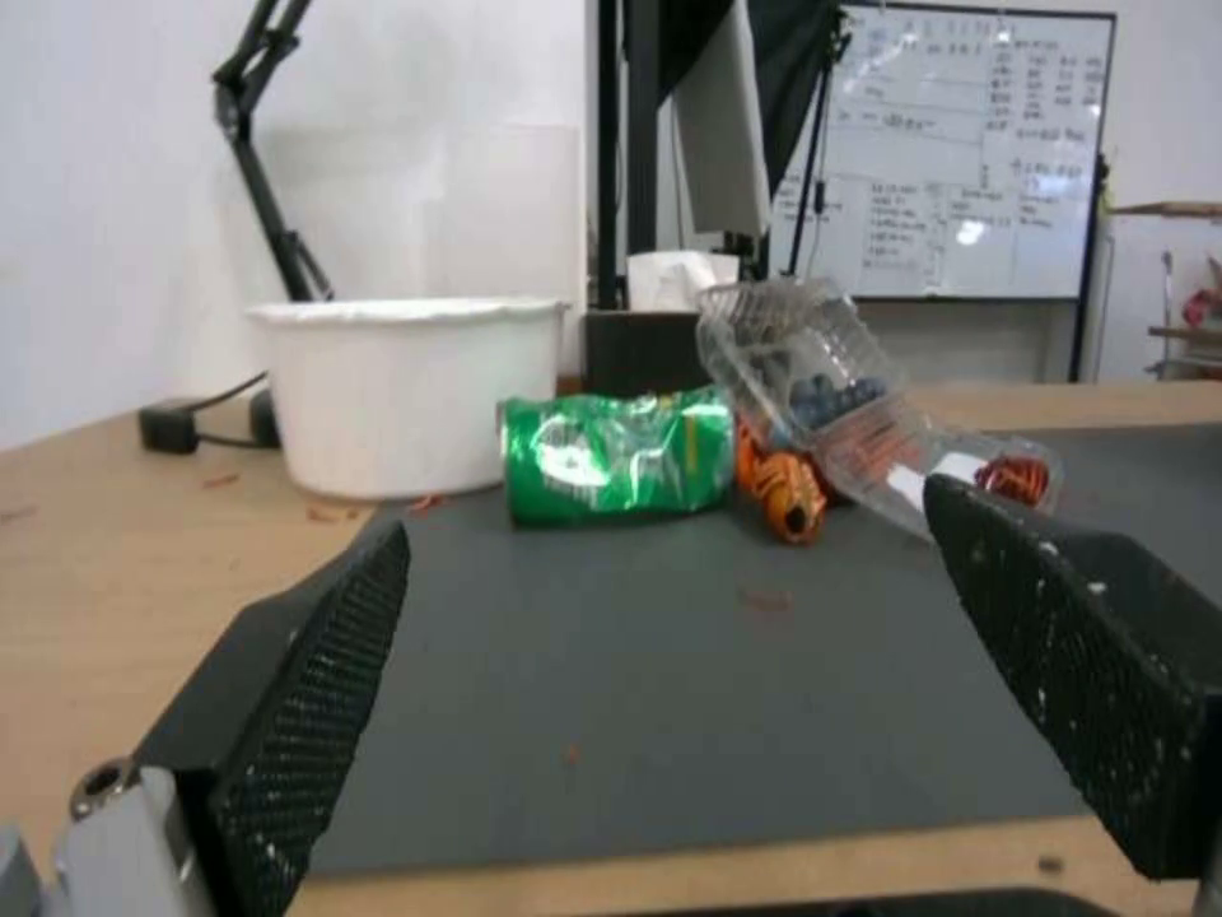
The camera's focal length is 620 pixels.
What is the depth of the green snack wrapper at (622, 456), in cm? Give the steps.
Actual size ~ 13.3 cm
Opposite edges: (505, 465), (733, 449)
Apparent size = sqrt((733 - 505)**2 + (465 - 449)**2) = 229 px
Depth = focal length * actual size / apparent size = 620 * 13.3 / 229 = 36.0 cm
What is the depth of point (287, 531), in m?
0.357
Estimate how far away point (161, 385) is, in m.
0.728
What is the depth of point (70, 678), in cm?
23.0
